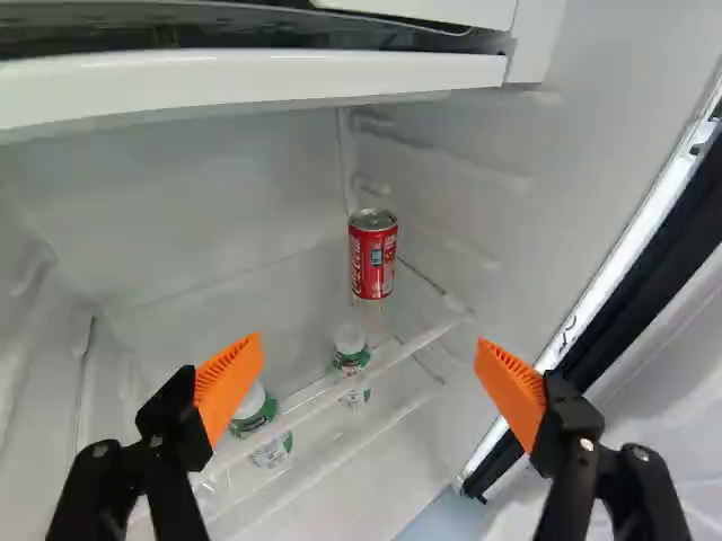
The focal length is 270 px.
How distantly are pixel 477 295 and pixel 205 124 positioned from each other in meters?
0.374

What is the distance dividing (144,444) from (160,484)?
0.020 metres

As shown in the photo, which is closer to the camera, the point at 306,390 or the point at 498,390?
the point at 498,390

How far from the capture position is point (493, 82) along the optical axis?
0.166m

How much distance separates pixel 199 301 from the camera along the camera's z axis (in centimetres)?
39.4

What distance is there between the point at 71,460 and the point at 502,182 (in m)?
0.424

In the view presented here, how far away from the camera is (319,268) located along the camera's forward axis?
1.600ft

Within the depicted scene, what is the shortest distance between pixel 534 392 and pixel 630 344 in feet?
0.509

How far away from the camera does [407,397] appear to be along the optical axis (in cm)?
44.4

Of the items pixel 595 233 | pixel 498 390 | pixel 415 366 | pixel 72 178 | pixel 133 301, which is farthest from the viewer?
pixel 415 366

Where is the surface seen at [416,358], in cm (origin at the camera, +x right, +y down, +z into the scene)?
(8.1, 13.7, 48.1)

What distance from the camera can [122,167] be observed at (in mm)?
285

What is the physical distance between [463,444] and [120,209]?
0.594 m

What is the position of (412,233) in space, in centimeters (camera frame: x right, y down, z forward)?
(5.7, -6.7, 37.3)

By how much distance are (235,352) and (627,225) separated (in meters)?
0.270

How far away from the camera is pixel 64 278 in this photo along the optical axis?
29.2 cm

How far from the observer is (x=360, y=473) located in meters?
0.515

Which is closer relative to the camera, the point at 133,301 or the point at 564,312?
the point at 564,312

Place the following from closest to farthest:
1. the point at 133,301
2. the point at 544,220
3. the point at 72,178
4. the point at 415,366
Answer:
the point at 544,220, the point at 72,178, the point at 133,301, the point at 415,366

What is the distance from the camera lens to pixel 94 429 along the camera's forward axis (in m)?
0.235

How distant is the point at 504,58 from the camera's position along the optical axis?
0.160m

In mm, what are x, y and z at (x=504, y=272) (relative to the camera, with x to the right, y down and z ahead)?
(137, -10, 276)

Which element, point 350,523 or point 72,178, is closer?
point 72,178
